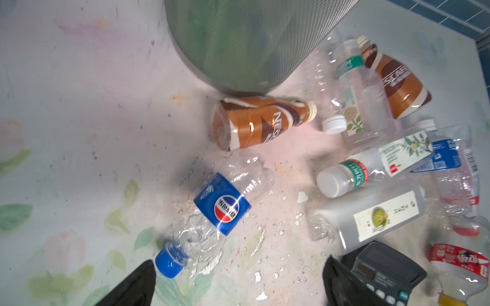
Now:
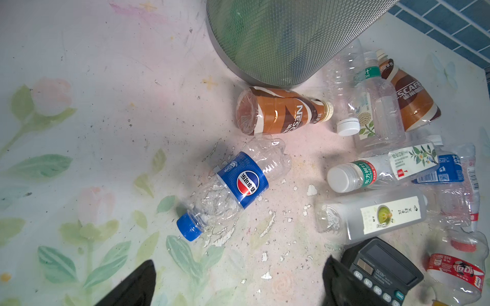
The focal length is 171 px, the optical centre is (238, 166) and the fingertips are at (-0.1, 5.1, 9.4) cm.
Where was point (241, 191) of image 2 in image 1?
[219, 219]
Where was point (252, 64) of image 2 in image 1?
[222, 72]
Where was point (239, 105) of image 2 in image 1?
[213, 120]
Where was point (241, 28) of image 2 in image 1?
[203, 36]
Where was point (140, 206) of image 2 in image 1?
[116, 245]
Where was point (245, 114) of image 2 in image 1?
[220, 128]
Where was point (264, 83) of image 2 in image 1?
[238, 91]
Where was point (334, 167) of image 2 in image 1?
[323, 172]
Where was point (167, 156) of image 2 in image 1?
[140, 186]
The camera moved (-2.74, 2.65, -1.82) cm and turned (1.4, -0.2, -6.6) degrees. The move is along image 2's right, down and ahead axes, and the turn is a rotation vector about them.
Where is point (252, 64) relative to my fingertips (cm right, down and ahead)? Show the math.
Match in image 1: (222, 72)
Lens distortion: small
With the camera's turn undone = (222, 72) rotated by (-1.4, 0.2, 6.6) degrees = (233, 76)
Shift in x = 233 - 252 = -19 px
Pixels from centre = 233 - 238 = -5 px
Depth = (focal length × move right - pixels from centre × move ahead) / shift = (171 × (-2.74) - (-5) × (-1.82)) / (-19) = (-468.54 - 9.1) / (-19) = -477.64 / (-19) = 25.1 cm
Right of the camera ≈ 2.0 cm
Down from the camera ≈ -14.0 cm
Offset = (right, down, depth) - fingertips = (2.0, -14.0, 25.1) - (-0.1, 5.1, 9.4) = (2.1, -19.1, 15.7) cm
Between the fingers? no
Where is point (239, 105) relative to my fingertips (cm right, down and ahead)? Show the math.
Match in image 1: (213, 120)
Lens distortion: small
With the camera's turn undone = (213, 120) rotated by (-1.4, 0.2, 6.6) degrees = (219, 122)
Shift in x = 219 - 239 = -20 px
Pixels from centre = 219 - 238 = -19 px
Depth = (focal length × move right - pixels from centre × move ahead) / shift = (171 × (-2.74) - (-19) × (-1.82)) / (-20) = (-468.54 - 34.58) / (-20) = -503.12 / (-20) = 25.2 cm
Right of the camera ≈ 0.1 cm
Down from the camera ≈ -8.4 cm
Offset = (right, down, depth) - fingertips = (0.1, -8.4, 25.2) - (-0.1, 5.1, 9.4) = (0.2, -13.5, 15.8) cm
Between the fingers? no
